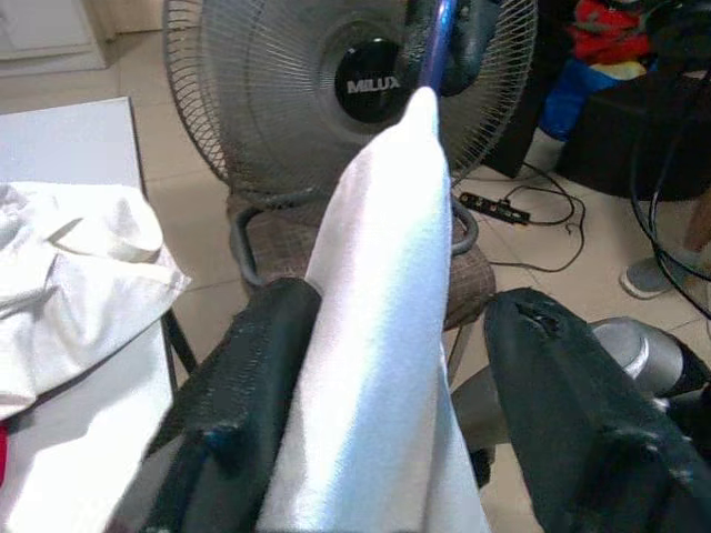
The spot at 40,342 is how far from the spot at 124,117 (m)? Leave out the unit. 0.33
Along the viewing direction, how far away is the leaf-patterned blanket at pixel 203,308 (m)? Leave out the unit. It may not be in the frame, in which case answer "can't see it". can't see it
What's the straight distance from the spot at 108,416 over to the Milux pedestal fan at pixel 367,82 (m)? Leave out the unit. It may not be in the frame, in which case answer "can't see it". 0.46
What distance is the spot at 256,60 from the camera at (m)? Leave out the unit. 0.53
